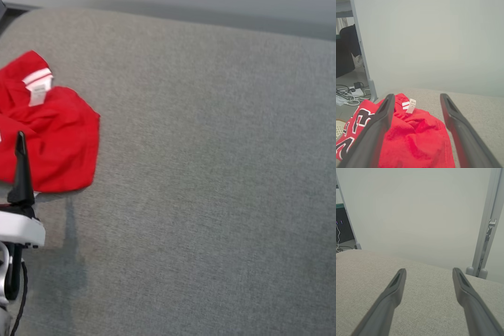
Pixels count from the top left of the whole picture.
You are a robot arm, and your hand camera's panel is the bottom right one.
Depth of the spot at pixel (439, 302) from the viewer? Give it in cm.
25.8 cm
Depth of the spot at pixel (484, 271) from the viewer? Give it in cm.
60.4 cm
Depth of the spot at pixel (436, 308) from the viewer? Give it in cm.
24.5 cm
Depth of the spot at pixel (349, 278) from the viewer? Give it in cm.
36.1 cm
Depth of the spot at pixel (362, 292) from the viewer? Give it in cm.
30.2 cm
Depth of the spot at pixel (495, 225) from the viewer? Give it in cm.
50.7 cm
